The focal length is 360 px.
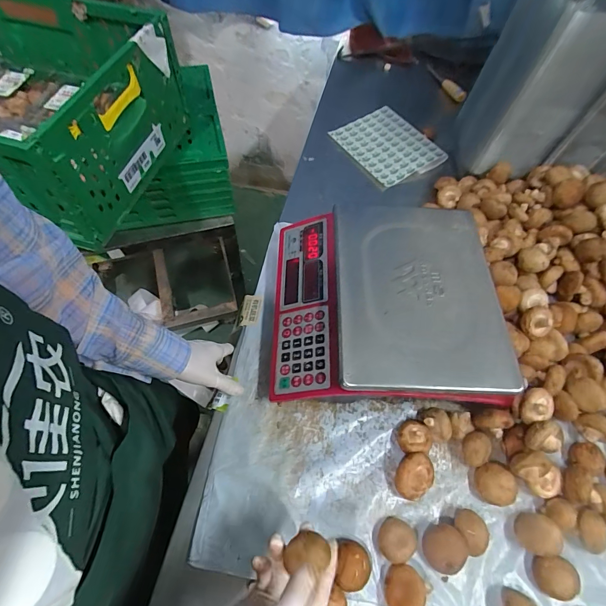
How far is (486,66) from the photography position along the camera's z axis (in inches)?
31.15

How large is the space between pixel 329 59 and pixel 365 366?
1221mm

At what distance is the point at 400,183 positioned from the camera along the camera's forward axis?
2.577ft

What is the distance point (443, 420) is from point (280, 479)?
225mm

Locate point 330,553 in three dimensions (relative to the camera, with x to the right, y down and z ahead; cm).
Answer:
(2.4, 22.7, 33.1)

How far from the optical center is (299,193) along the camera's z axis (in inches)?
30.27

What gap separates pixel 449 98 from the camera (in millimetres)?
1005

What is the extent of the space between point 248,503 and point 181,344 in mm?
211

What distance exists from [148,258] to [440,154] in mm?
1059

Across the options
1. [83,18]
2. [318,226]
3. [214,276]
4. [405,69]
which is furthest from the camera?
[214,276]

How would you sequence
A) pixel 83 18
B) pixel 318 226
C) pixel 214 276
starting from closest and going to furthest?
pixel 318 226 → pixel 83 18 → pixel 214 276

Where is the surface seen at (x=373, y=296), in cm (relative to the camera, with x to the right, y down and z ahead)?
(9.7, -0.9, 49.3)

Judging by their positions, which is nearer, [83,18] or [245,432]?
[245,432]

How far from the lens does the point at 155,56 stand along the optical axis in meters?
0.626

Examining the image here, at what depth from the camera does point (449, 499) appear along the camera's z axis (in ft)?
1.529

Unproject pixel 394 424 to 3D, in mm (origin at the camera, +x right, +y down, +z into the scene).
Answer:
(126, 168, 503)

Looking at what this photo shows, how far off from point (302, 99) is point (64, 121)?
1.088 m

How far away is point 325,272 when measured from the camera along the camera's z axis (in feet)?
1.761

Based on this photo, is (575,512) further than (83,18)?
No

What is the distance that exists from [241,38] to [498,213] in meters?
1.059

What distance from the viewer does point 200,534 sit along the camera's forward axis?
0.429m

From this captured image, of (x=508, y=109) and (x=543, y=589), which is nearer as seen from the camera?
(x=543, y=589)

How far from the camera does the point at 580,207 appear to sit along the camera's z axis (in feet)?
2.148
